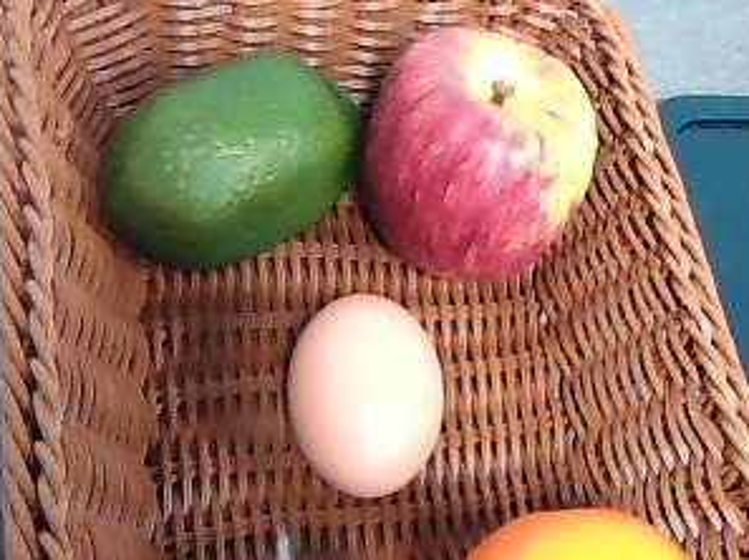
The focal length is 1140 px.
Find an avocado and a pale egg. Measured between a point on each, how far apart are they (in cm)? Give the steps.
Avocado: at (228, 155), depth ~ 31.9 cm
Pale egg: at (366, 392), depth ~ 31.4 cm
Offset across the image ~ 7.6 cm
Depth offset = 31.9 - 31.4 = 0.5 cm
Distance = sqrt(offset across the image**2 + depth offset**2) = sqrt(7.6**2 + 0.5**2) = 7.6 cm
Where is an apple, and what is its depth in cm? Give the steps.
Pixel: (480, 150)
Opposite edges: (419, 267), (529, 46)
Size in the image = sqrt((529 - 419)**2 + (267 - 46)**2) = 247 px
Actual size ~ 7.7 cm
Depth = focal length * actual size / size in the image = 1140 * 7.7 / 247 = 35.5 cm
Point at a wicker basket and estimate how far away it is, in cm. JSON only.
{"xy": [44, 349], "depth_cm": 27.4}
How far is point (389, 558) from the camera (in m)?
0.33
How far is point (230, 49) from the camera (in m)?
0.37
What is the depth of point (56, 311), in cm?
28.3
